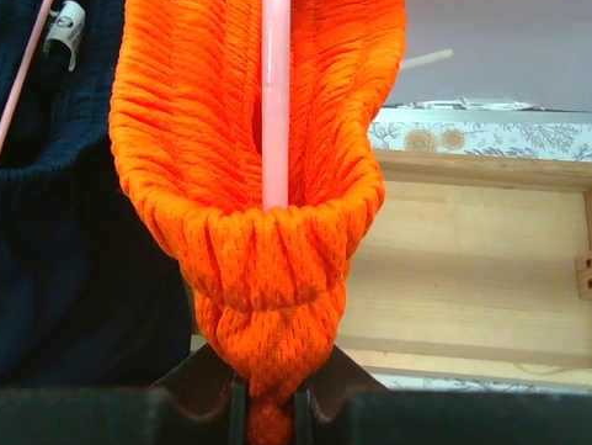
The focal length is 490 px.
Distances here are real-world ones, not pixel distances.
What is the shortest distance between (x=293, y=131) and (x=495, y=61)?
53.0cm

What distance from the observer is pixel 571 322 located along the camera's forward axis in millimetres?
523

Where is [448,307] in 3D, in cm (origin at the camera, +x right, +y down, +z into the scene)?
(16.6, 9.3, 53.0)

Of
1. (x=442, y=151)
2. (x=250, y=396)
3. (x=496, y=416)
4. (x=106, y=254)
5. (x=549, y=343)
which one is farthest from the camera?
(x=442, y=151)

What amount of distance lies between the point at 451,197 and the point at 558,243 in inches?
5.05

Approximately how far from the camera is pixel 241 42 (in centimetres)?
12.9

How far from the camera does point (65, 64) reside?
253mm

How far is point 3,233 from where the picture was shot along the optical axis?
7.91 inches

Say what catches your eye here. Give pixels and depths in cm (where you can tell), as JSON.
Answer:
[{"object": "navy garment", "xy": [19, 253], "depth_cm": 21.4}, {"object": "hanger", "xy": [276, 69]}, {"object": "shorts", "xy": [252, 227], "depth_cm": 8.3}]

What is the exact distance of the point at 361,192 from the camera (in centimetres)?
9.6

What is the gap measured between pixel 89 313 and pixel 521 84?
0.560 meters

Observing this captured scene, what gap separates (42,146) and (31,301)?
0.075 meters

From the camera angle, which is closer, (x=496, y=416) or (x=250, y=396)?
(x=496, y=416)

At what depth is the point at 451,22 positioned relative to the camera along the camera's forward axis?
0.525 metres

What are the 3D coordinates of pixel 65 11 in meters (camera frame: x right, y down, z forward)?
(-0.120, -0.109, 0.250)

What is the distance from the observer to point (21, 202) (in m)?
0.189

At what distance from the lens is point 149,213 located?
89 mm

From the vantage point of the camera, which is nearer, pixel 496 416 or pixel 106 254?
pixel 496 416
